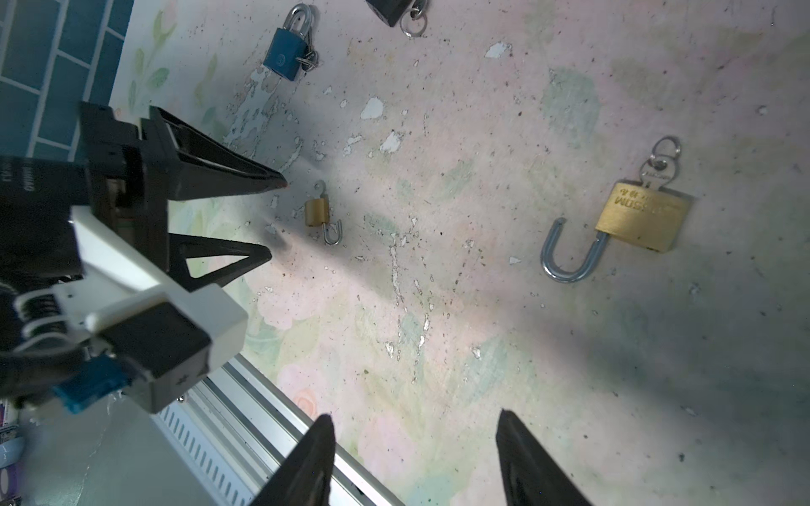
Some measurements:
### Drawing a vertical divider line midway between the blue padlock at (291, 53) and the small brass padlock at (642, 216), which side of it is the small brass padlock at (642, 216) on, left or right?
Right.

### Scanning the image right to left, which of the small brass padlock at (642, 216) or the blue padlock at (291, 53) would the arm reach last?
The blue padlock.

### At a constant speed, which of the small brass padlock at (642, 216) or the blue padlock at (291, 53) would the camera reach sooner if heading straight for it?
The small brass padlock.

